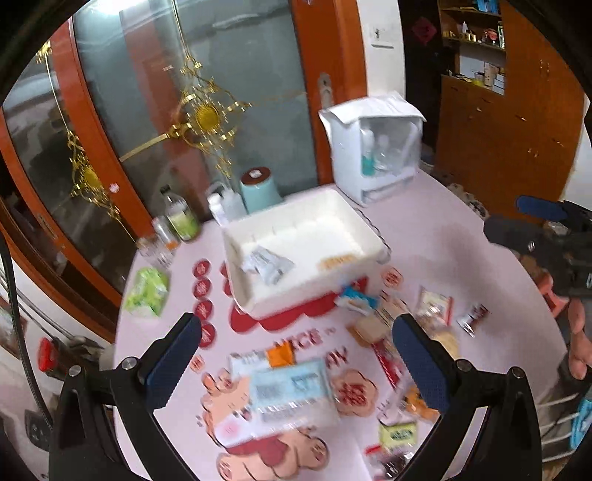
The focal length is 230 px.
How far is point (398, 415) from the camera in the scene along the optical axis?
0.937 ft

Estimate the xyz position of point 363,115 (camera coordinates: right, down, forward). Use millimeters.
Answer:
(162, -314, 446)

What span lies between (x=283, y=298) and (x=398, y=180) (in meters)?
0.465

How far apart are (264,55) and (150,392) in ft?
2.240

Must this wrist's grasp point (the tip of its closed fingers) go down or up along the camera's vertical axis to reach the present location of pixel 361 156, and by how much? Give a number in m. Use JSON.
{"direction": "up", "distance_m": 0.266}

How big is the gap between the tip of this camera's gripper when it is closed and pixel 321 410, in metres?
0.281

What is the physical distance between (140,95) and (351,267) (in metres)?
0.688

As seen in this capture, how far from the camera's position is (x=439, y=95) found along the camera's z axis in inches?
60.96

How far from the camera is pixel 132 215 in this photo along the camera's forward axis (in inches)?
23.87

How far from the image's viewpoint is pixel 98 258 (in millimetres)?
709

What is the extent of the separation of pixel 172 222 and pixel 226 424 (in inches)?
21.28

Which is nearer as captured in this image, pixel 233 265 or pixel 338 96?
pixel 233 265

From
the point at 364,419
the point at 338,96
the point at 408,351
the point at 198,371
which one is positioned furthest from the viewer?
the point at 338,96

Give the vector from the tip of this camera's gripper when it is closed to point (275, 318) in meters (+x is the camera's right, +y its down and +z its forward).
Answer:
(-0.040, 0.105, 0.327)

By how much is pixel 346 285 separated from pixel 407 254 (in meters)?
0.176

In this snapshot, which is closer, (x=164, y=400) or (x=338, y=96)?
(x=164, y=400)

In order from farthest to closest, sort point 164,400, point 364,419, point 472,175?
point 472,175
point 364,419
point 164,400

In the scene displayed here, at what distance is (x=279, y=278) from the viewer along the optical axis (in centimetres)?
51.5

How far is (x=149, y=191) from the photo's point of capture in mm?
600

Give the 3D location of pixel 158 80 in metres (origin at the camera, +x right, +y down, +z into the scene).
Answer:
(-0.356, -0.446, 0.388)

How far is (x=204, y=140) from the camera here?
1.826ft

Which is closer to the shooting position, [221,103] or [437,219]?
[221,103]

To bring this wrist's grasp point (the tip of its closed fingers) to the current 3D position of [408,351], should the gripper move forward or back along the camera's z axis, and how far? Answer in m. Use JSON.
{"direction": "back", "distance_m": 0.044}

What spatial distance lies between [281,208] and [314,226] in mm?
107

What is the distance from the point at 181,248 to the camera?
654mm

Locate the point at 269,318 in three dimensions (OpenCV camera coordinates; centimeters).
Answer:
(-5.2, 14.1, 45.9)

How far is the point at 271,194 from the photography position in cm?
62.1
